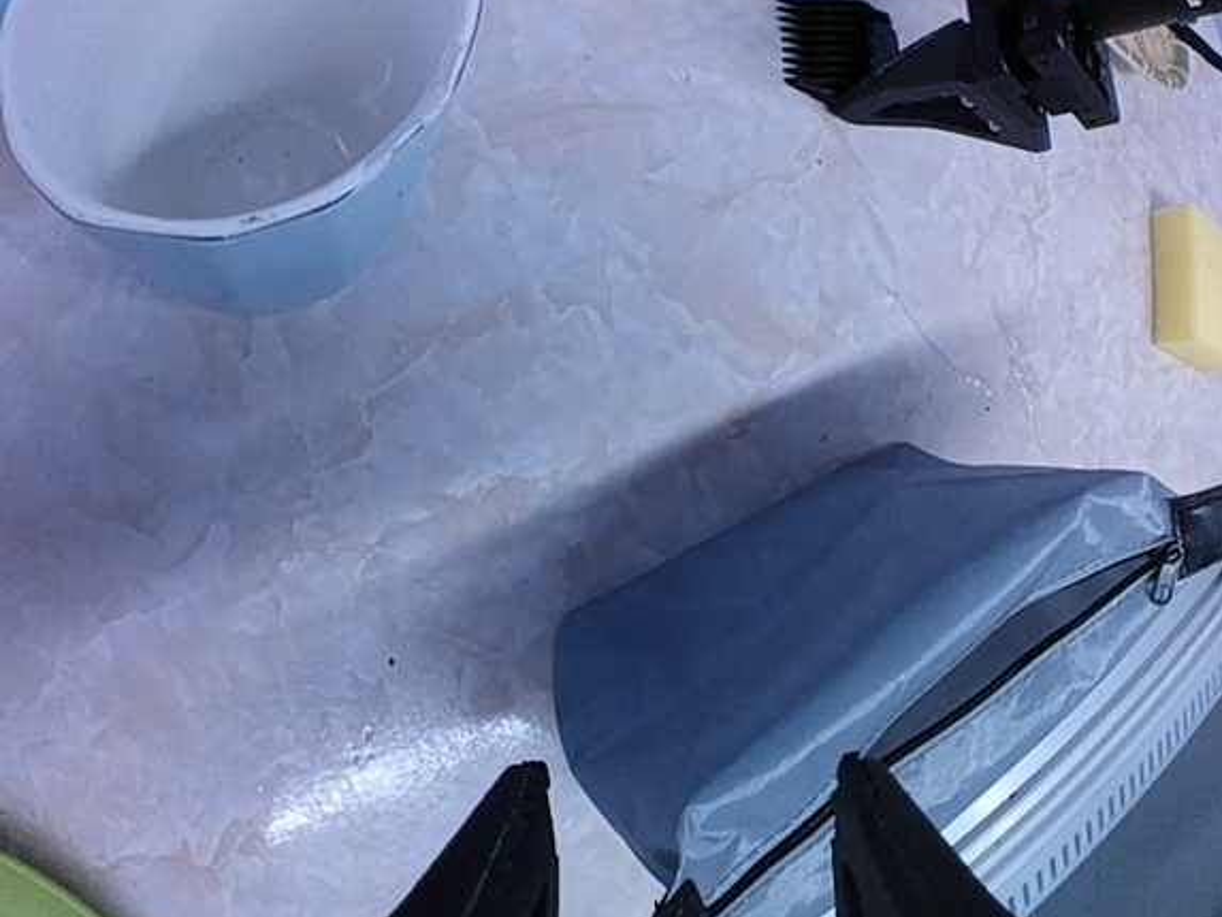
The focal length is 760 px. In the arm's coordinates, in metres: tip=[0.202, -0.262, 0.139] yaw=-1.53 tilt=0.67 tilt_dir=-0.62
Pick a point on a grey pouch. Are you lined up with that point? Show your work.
Grey pouch: at (911, 598)
Going straight down, the gripper lands at: (497, 621)
Offset right in the picture: about 0.077 m
Offset up in the picture: about 0.013 m
Picture right, in the arm's axes = (cos(yaw), sin(yaw)) = (cos(-1.53), sin(-1.53)) = (0.041, -0.999)
Picture up, in the arm's axes = (-sin(yaw), cos(yaw)) = (0.999, 0.041)
Move = offset right * picture right + offset up * picture up = 0.077 * (0.041, -0.999) + 0.013 * (0.999, 0.041) = (0.016, -0.076) m
Goal = tip + move = (0.202, -0.262) + (0.016, -0.076) = (0.218, -0.338) m
Length of the move = sqrt(0.016^2 + (-0.076)^2) = 0.078 m
Lined up (within 0.02 m)? 0.078 >= 0.02, so no
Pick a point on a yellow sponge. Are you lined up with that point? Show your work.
Yellow sponge: at (1197, 261)
Going straight down, the gripper lands at: (497, 621)
Offset right in the picture: about 0.366 m
Offset up in the picture: about 0.149 m
Picture right, in the arm's axes = (cos(yaw), sin(yaw)) = (cos(-1.53), sin(-1.53)) = (0.041, -0.999)
Picture up, in the arm's axes = (-sin(yaw), cos(yaw)) = (0.999, 0.041)
Move = offset right * picture right + offset up * picture up = 0.366 * (0.041, -0.999) + 0.149 * (0.999, 0.041) = (0.164, -0.360) m
Goal = tip + move = (0.202, -0.262) + (0.164, -0.360) = (0.366, -0.622) m
Length of the move = sqrt(0.164^2 + (-0.360)^2) = 0.396 m
Lined up (within 0.02 m)? 0.396 >= 0.02, so no
